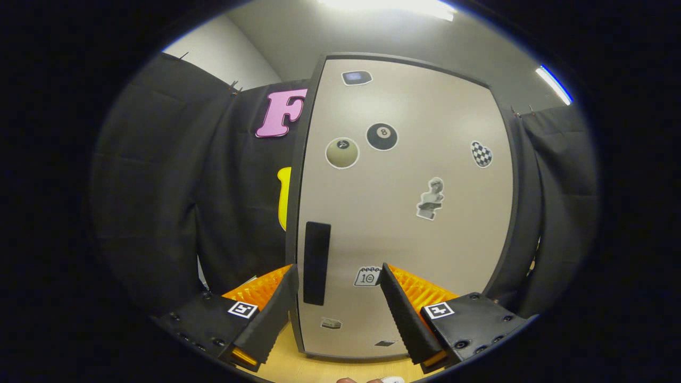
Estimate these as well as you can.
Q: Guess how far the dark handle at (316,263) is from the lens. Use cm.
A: Roughly 22.7 centimetres.
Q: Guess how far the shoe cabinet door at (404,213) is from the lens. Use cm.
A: Roughly 21.7 centimetres.
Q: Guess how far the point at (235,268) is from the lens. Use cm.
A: Roughly 65.4 centimetres.
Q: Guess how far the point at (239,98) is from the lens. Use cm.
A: Roughly 74.9 centimetres.
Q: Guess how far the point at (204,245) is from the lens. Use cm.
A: Roughly 64.5 centimetres.
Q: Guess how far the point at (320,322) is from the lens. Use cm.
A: Roughly 23.5 centimetres.
